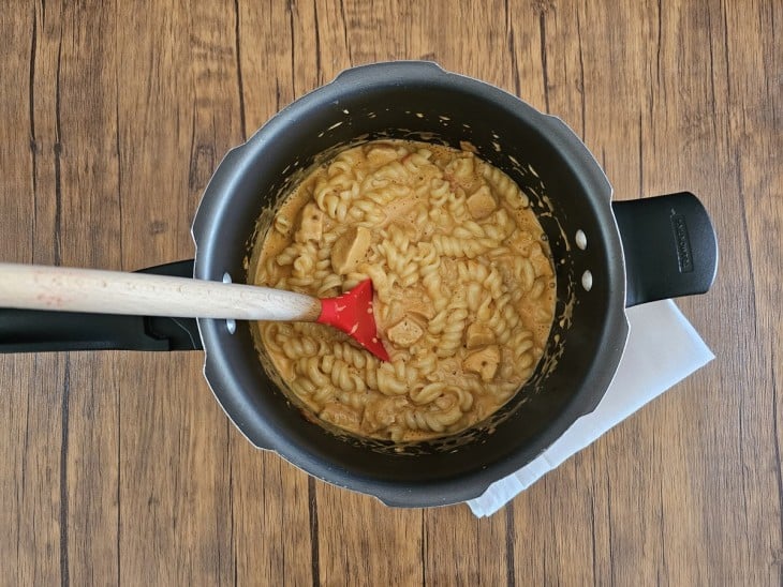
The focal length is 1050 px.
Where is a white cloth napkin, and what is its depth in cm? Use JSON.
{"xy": [626, 392], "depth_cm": 65.9}
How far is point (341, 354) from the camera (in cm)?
63.1
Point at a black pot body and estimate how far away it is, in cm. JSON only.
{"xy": [557, 210], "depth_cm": 60.3}
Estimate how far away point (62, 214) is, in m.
0.678
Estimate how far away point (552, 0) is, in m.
0.686
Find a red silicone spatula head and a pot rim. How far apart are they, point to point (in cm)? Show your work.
Red silicone spatula head: at (355, 317), depth: about 60.9 cm
Pot rim: at (215, 328), depth: about 53.7 cm
Offset across the image: about 6.9 cm
Depth offset = 60.9 - 53.7 = 7.2 cm
Straight-line distance = sqrt(offset across the image^2 + depth offset^2) = sqrt(6.9^2 + 7.2^2) = 10.0 cm
